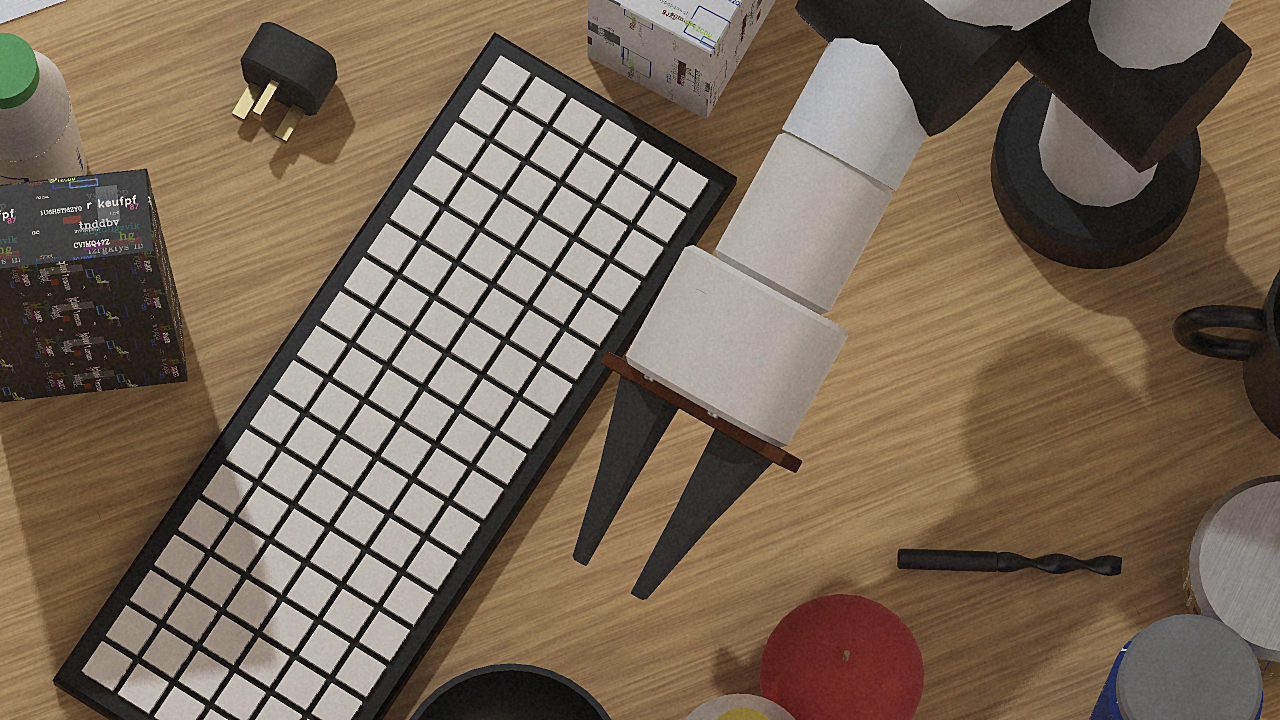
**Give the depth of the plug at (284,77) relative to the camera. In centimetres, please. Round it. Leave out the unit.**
227

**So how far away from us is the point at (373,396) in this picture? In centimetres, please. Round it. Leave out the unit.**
225

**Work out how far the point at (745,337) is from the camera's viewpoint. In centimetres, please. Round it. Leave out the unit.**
208

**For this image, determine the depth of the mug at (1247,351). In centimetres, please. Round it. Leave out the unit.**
225

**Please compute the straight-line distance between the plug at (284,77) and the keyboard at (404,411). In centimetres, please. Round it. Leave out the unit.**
16

